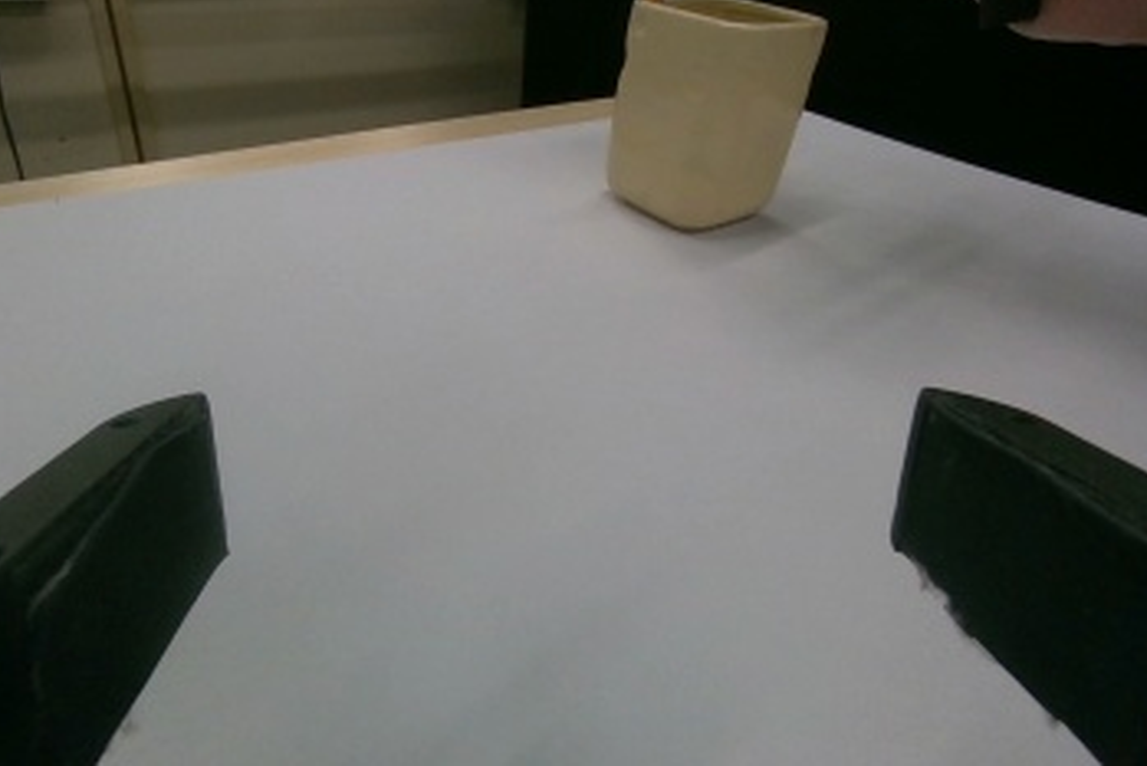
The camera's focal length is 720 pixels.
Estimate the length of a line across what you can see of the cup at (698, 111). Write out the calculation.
Actual size ≈ 9.7 cm
Opposite edges: (618, 95), (792, 130)
Size in pixels = √((792 - 618)² + (130 - 95)²) = 177 px
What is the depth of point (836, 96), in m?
0.917
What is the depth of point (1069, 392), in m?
0.304
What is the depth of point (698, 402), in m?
0.279
